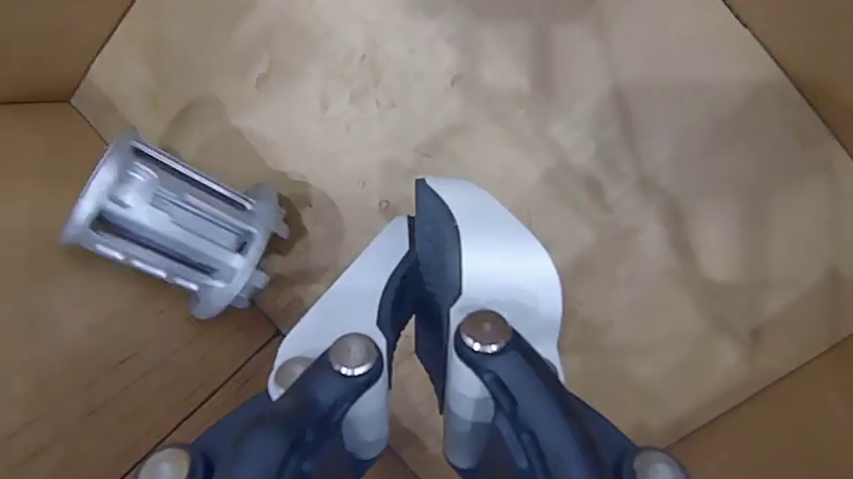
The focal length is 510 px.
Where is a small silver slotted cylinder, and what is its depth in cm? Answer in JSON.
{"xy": [172, 225], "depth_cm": 16.9}
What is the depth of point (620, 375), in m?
0.21
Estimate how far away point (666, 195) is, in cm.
19.2
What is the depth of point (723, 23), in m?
0.18
